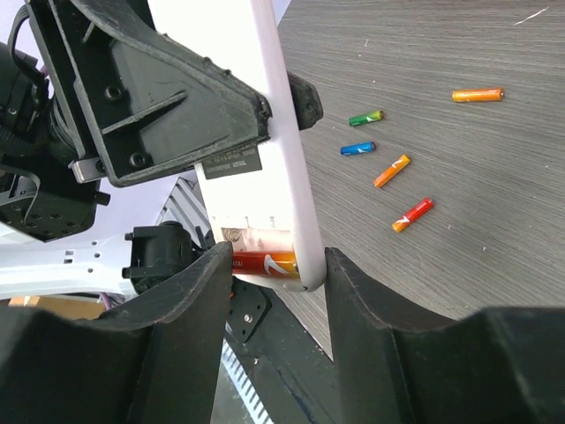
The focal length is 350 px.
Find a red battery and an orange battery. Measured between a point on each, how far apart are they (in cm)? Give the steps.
Red battery: at (412, 215), depth: about 32.5 cm
Orange battery: at (399, 165), depth: about 35.0 cm
Difference across the image: about 5.1 cm
Depth difference = 35.0 - 32.5 = 2.5 cm
Distance = sqrt(difference across the image^2 + depth difference^2) = sqrt(5.1^2 + 2.5^2) = 5.7 cm
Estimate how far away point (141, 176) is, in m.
0.146
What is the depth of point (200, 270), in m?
0.110
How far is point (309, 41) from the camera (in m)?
0.537
